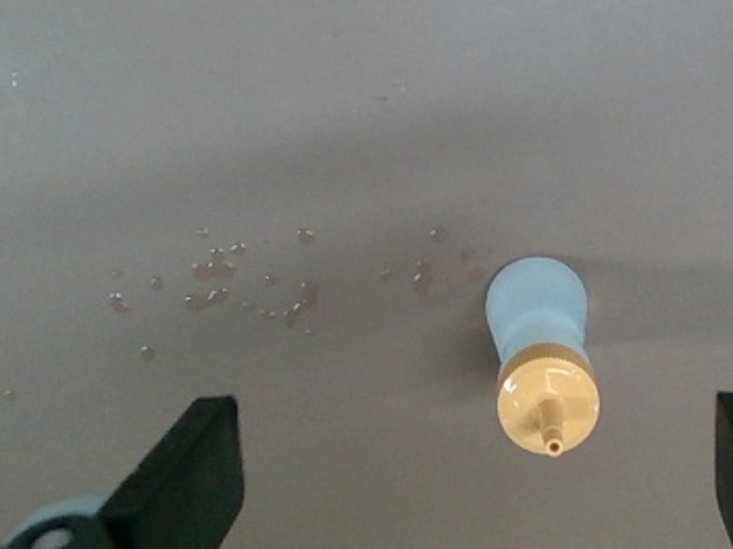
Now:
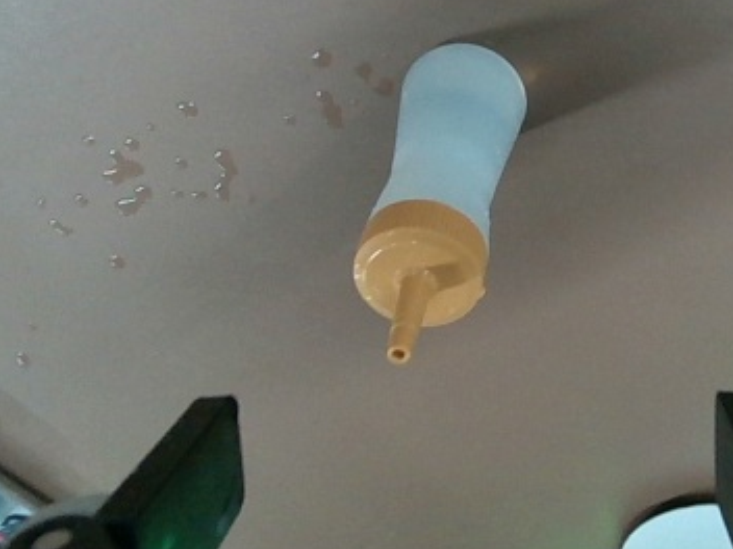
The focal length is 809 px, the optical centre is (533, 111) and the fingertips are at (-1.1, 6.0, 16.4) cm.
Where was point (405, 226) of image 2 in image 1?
[561, 358]
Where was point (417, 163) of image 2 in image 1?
[548, 324]
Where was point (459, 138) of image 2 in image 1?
[570, 319]
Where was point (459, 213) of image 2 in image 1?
[586, 365]
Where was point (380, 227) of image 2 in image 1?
[535, 355]
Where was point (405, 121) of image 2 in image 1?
[515, 298]
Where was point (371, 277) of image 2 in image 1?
[519, 390]
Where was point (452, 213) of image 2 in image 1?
[584, 363]
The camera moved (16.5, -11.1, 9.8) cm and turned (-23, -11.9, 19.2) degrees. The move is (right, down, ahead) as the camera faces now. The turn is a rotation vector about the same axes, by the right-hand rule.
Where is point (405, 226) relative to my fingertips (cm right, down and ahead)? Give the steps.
Same point in image 1: (561, 358)
Lens distortion: small
With the camera's turn undone = (561, 358) rotated by (23, 11.9, -19.2) degrees = (754, -18)
Disparity in x = 754 - 405 = 349 px
Pixels from centre = 754 - 533 = 221 px
Depth = (focal length × move right - pixels from centre × move ahead) / disparity = (809 × 16.5 - 221 × 9.8) / 349 = (13348.5 - 2165.8) / 349 = 11182.7 / 349 = 32.0 cm
Right of the camera = (x - centre x) × depth / focal length = (405 - 533) × 32.0 / 809 = -5.1 cm
Down from the camera = (y - centre y) × depth / focal length = (226 - 111) × 32.0 / 809 = 4.5 cm
From the fingertips = (right, down, depth) - fingertips = (-5.1, 4.5, 32.0) - (-1.1, 6.0, 16.4) = (-4.0, -1.5, 15.6) cm
Between the fingers? no
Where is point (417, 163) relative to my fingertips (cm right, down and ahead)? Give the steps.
Same point in image 1: (548, 324)
Lens distortion: small
With the camera's turn undone = (548, 324) rotated by (23, 11.9, -19.2) degrees = (732, -46)
Disparity in x = 732 - 417 = 315 px
Pixels from centre = 732 - 533 = 199 px
Depth = (focal length × move right - pixels from centre × move ahead) / disparity = (809 × 16.5 - 199 × 9.8) / 315 = (13348.5 - 1950.2) / 315 = 11398.3 / 315 = 36.2 cm
Right of the camera = (x - centre x) × depth / focal length = (417 - 533) × 36.2 / 809 = -5.2 cm
Down from the camera = (y - centre y) × depth / focal length = (163 - 111) × 36.2 / 809 = 2.3 cm
From the fingertips = (right, down, depth) - fingertips = (-5.2, 2.3, 36.2) - (-1.1, 6.0, 16.4) = (-4.1, -3.7, 19.8) cm
Between the fingers? no
